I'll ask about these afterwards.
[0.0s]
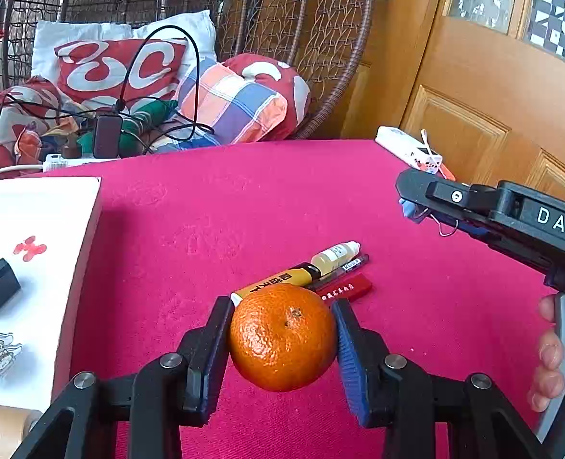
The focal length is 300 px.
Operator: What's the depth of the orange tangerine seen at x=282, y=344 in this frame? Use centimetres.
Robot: Approx. 8.9 centimeters.
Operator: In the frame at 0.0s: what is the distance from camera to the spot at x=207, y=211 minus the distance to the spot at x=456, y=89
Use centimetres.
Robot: Approx. -19.1 centimeters.
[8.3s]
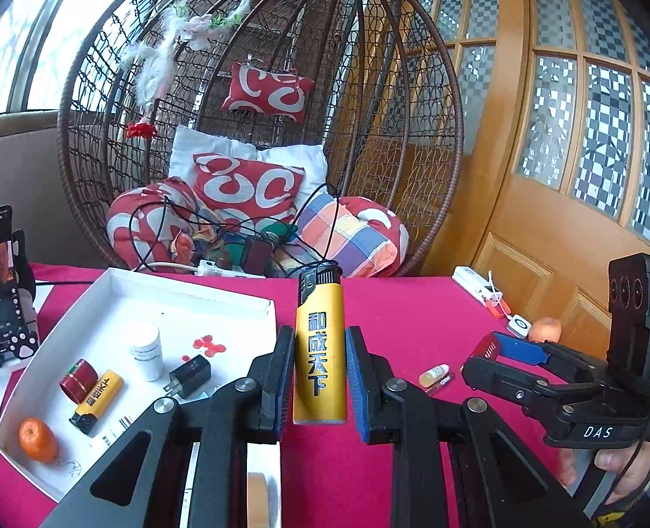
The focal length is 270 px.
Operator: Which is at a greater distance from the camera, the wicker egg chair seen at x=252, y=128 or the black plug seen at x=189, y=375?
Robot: The wicker egg chair.
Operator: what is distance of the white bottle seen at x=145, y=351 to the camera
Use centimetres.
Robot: Approx. 19.5 centimeters.
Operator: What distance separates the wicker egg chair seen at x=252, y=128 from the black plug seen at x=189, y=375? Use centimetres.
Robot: Approx. 95.3 centimeters.
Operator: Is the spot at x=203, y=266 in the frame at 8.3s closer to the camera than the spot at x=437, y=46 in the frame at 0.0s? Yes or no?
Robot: Yes.
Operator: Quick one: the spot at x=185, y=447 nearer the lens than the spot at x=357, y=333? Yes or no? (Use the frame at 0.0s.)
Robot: No.
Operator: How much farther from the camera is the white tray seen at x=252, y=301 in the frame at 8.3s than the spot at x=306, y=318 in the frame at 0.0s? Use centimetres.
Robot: 25.0 centimeters.
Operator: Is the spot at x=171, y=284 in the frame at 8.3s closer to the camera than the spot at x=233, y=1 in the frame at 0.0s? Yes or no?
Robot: Yes.
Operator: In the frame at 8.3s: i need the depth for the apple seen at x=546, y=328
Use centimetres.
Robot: Approx. 43.4 centimeters.
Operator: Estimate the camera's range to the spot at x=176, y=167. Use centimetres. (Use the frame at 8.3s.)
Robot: Approx. 70.2 centimeters.
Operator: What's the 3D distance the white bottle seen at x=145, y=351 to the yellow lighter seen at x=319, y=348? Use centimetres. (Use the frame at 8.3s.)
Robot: Approx. 18.6 centimeters.
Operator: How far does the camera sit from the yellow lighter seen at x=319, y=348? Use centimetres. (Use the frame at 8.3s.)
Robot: Approx. 11.2 centimeters.
